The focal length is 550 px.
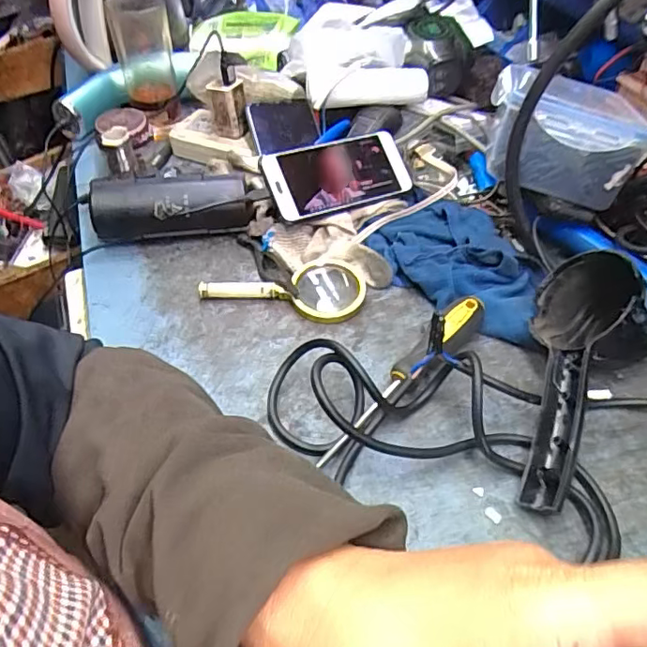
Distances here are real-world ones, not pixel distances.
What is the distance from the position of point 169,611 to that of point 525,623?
0.438 ft

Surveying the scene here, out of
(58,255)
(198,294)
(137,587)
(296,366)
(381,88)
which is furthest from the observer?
(58,255)

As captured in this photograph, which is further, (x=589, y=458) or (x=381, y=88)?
(x=381, y=88)

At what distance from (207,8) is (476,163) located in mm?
584

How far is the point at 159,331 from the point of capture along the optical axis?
491 mm

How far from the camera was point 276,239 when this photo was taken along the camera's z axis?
0.558 metres

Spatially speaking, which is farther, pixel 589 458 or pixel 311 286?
pixel 311 286

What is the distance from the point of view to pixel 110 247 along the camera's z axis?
55.4cm

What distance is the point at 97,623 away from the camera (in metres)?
0.239

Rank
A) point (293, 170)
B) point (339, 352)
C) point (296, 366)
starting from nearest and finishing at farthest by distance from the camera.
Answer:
point (339, 352) → point (296, 366) → point (293, 170)

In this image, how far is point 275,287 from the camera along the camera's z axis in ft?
1.669

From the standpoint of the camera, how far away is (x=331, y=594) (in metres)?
0.195

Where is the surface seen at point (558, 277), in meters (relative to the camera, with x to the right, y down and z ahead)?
(0.202, -0.040, 0.472)

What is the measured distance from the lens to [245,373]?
0.457 meters

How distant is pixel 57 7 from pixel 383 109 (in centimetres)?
44.4

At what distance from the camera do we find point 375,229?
1.860 ft

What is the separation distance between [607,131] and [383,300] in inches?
9.28

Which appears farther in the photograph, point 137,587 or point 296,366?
point 296,366

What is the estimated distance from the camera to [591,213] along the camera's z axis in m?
0.507

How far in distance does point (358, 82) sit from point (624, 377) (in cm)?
41.4

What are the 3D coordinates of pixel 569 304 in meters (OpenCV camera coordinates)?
(0.215, -0.017, 0.480)

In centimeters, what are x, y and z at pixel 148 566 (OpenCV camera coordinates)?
(-8.0, 11.1, 25.4)

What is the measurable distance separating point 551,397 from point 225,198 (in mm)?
344
